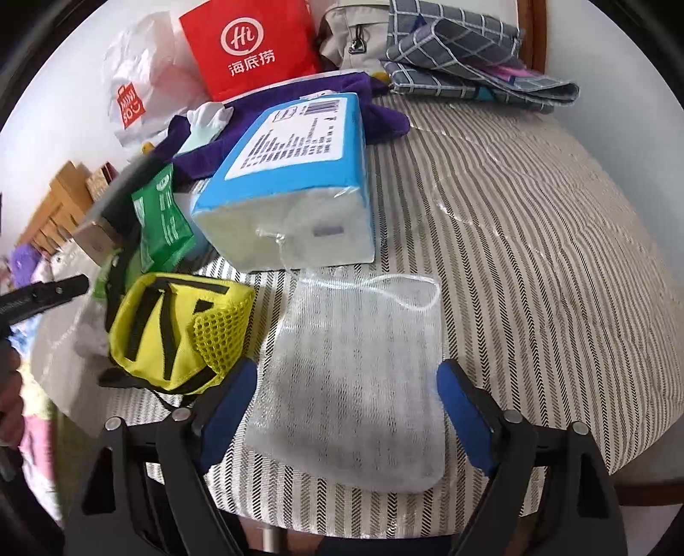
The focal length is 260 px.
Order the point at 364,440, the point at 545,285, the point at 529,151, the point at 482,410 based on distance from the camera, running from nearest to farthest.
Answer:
the point at 482,410 < the point at 364,440 < the point at 545,285 < the point at 529,151

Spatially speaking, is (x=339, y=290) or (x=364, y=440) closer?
(x=364, y=440)

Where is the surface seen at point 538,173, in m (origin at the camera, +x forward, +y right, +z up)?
(0.185, 0.183, 0.112)

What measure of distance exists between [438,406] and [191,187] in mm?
320

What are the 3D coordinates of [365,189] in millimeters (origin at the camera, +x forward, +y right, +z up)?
(116, 8, 47)

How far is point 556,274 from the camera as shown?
130 millimetres

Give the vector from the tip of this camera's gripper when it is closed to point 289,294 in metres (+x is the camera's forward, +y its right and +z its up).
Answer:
(0.022, -0.035, 0.034)

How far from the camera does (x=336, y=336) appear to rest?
134 millimetres

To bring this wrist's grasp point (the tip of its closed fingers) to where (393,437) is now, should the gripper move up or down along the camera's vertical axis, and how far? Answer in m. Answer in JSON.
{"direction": "down", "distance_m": 0.030}

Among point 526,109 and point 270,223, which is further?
point 526,109

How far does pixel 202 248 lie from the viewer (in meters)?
0.18

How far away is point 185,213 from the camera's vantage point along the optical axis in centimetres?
16.7

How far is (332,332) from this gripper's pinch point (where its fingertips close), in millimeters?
19

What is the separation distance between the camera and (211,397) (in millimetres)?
75

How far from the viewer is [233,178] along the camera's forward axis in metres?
0.12

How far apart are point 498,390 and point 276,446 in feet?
0.36

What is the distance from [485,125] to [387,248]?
244 millimetres

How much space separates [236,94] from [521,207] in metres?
0.54

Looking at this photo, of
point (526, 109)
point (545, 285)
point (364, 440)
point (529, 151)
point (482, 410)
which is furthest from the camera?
point (526, 109)

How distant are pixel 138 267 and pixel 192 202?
0.227 ft

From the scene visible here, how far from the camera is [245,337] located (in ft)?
0.46

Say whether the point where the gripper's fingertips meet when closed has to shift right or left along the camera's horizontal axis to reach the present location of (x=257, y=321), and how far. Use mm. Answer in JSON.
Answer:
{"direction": "left", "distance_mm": 53}

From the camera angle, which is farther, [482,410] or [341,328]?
[341,328]

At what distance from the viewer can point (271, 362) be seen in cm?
13.1

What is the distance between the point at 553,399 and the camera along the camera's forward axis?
0.10m

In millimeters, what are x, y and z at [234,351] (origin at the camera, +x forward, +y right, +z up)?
(124, -58, -31)

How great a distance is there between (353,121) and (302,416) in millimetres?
172
